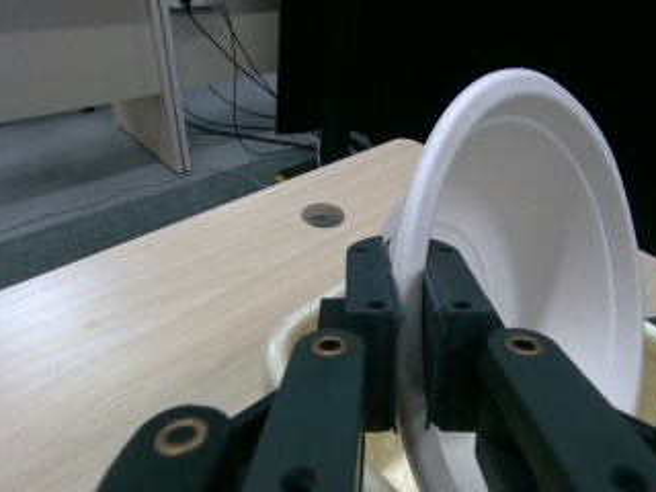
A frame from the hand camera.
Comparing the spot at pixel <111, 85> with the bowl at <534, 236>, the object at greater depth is the spot at pixel <111, 85>.
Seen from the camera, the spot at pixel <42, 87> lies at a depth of 138.3 centimeters.
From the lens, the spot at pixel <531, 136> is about 16.4 centimeters away.
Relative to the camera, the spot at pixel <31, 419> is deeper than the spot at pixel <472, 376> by 23.3 centimeters.
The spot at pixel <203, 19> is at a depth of 154.1 centimeters.
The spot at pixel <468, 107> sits 10.8 centimeters from the camera.
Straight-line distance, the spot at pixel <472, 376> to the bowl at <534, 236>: 12.7 centimeters.
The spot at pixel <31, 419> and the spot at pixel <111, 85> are 143.2 centimeters apart.
